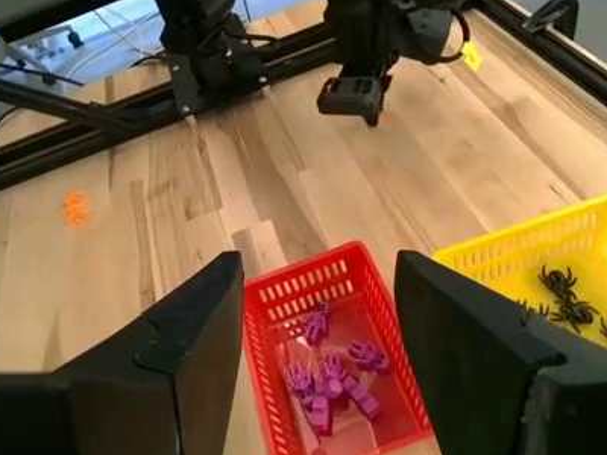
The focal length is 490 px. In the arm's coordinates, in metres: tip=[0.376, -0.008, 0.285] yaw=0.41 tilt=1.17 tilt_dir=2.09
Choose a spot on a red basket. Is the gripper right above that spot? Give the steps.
Red basket: at (336, 278)
Going straight down, the gripper lands: below the picture
Error right in the picture ~ -0.030 m
Error up in the picture ~ 0.173 m
Picture right, in the arm's axes = (cos(yaw), sin(yaw)) = (cos(0.41), sin(0.41)) = (0.917, 0.399)
Picture up, in the arm's axes = (-sin(yaw), cos(yaw)) = (-0.399, 0.917)
Move = error right * picture right + error up * picture up = -0.030 * (0.917, 0.399) + 0.173 * (-0.399, 0.917) = (-0.097, 0.147) m
Target = tip + move = (0.376, -0.008) + (-0.097, 0.147) = (0.279, 0.139) m
Length of the move = sqrt((-0.097)**2 + 0.147**2) = 0.176 m
Lined up (within 0.02 m)? 0.176 >= 0.02, so no
